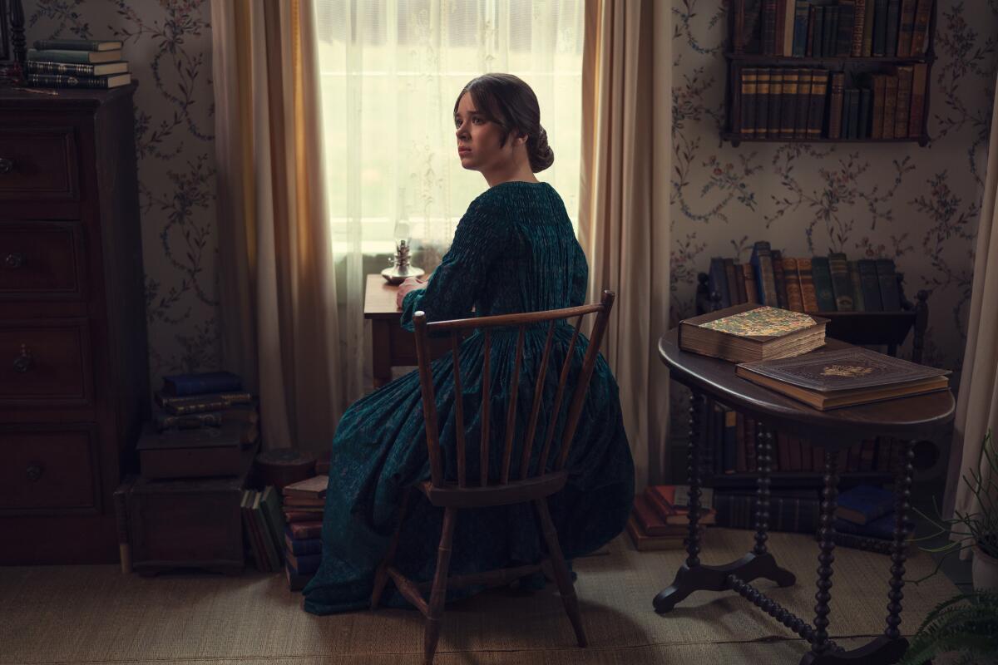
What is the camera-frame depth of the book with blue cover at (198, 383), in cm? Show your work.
Opposite edges: (162, 387), (242, 382)
Physical span across the view ≈ 24.4 cm
Apparent span = √((242 − 162)² + (387 − 382)²) = 80 px
Focal length ≈ 1060 px
Depth = focal length × physical span / apparent span = 1060 × 24.4 / 80 = 323.3 cm
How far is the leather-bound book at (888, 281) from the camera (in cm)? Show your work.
Opposite edges: (885, 258), (893, 311)
Physical span across the view ≈ 17.2 cm
Apparent span = √((893 − 885)² + (311 − 258)²) = 54 px
Depth = focal length × physical span / apparent span = 1060 × 17.2 / 54 = 337.6 cm
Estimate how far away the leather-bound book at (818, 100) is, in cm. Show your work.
Opposite edges: (821, 70), (815, 139)
Physical span across the view ≈ 21.2 cm
Apparent span = √((821 − 815)² + (139 − 70)²) = 69 px
Depth = focal length × physical span / apparent span = 1060 × 21.2 / 69 = 325.7 cm
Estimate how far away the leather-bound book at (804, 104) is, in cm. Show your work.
Opposite edges: (806, 69), (799, 139)
Physical span across the view ≈ 21.4 cm
Apparent span = √((806 − 799)² + (139 − 69)²) = 70 px
Depth = focal length × physical span / apparent span = 1060 × 21.4 / 70 = 324.1 cm
